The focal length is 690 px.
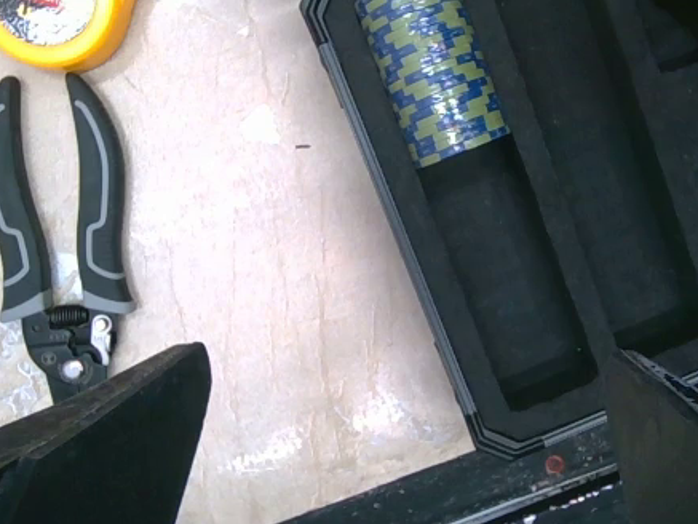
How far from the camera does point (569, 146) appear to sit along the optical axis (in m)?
0.281

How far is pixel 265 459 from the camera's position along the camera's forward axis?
1.113 ft

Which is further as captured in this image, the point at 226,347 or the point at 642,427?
the point at 226,347

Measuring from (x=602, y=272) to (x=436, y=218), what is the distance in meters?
0.076

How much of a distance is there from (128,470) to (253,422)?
0.741 ft

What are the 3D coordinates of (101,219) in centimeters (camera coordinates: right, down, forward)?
(-10.6, -1.9, 31.4)

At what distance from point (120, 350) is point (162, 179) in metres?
0.081

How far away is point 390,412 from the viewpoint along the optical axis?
0.334m

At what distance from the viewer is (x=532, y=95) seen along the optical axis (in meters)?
0.279

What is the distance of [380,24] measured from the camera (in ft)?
0.821

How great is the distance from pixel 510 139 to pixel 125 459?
197 millimetres

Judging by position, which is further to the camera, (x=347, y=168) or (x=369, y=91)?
(x=347, y=168)

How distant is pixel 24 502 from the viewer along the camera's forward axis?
0.088 metres

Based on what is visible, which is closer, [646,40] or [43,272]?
[646,40]

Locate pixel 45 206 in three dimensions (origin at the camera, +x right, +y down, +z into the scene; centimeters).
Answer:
(-13.2, -2.5, 32.3)

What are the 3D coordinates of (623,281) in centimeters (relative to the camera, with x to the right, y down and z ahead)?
(12.0, 0.9, 28.7)

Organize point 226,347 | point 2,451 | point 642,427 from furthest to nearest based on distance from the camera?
point 226,347
point 642,427
point 2,451

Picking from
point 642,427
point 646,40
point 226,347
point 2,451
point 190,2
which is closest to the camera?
point 2,451

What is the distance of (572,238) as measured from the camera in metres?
0.267

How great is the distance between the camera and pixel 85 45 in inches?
11.64

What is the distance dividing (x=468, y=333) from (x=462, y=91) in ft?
0.311

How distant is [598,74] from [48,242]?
0.250m

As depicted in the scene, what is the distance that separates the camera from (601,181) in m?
0.282
